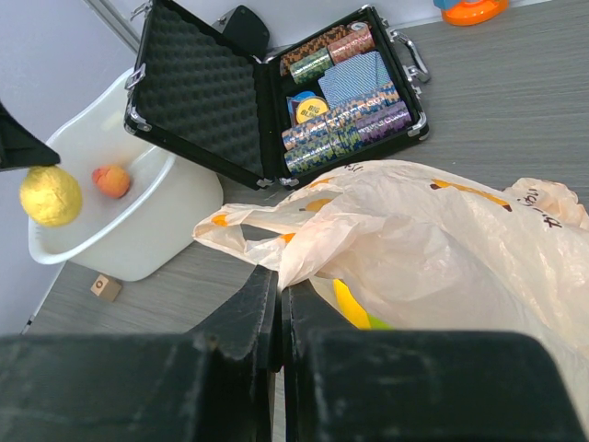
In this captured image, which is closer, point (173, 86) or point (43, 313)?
point (173, 86)

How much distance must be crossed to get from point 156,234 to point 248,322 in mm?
505

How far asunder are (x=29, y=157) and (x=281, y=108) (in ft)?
1.188

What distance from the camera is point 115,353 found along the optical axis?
0.033 m

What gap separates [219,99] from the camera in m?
0.583

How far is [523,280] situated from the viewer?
214 millimetres

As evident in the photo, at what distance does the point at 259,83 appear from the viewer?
68.2 centimetres

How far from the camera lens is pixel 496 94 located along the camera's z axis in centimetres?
50.5

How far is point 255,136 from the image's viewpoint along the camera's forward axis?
600 millimetres

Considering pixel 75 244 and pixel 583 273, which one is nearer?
pixel 583 273

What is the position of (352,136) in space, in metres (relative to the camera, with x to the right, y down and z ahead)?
(0.076, -0.110, 0.523)

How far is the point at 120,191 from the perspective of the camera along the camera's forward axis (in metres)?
0.758

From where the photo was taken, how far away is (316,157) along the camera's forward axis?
0.540 meters

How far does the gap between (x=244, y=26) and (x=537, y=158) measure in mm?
553

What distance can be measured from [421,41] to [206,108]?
345 mm

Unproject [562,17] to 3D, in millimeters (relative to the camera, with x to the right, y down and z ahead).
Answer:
(346, -263, 516)

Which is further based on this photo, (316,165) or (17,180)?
(17,180)
